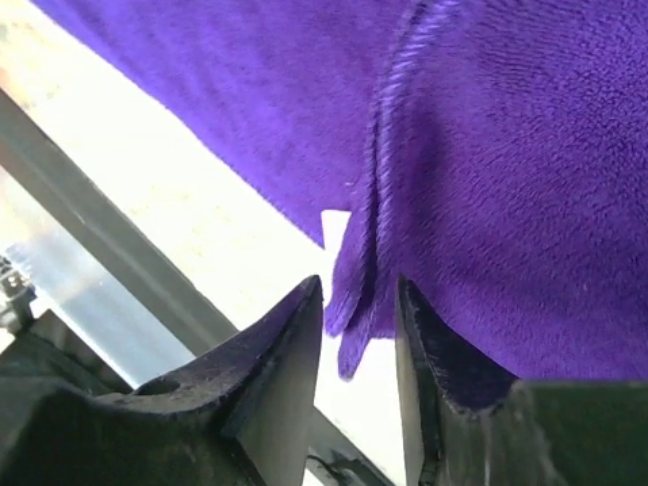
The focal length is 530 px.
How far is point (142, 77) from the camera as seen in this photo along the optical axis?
22.5 centimetres

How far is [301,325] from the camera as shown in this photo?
0.11 meters

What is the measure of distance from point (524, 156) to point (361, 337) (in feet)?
0.28

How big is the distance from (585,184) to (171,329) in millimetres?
405

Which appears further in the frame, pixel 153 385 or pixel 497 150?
pixel 497 150

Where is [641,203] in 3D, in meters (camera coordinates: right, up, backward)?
(0.073, 0.009, -0.115)

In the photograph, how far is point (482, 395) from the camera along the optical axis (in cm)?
7.0

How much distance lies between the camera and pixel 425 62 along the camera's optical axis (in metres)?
0.13

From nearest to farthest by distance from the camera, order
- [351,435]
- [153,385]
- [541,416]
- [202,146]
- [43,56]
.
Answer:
[541,416]
[153,385]
[202,146]
[43,56]
[351,435]

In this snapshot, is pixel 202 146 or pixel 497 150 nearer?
pixel 497 150

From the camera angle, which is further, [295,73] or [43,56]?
[43,56]

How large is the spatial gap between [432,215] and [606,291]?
52 millimetres

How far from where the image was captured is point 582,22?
3.91 inches

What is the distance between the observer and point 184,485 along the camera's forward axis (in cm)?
5.8

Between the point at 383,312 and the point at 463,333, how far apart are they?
0.093 feet

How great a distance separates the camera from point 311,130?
0.18m

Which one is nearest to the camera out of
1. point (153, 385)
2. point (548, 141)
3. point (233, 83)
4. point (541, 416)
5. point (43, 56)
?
point (541, 416)

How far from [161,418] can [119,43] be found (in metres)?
0.21

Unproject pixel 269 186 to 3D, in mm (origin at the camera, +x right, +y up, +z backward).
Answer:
(-21, 23, -215)

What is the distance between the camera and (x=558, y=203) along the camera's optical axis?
0.420ft

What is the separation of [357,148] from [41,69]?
0.735 feet

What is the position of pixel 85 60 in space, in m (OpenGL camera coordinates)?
(-0.114, 0.088, -0.263)

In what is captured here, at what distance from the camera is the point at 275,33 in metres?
0.16
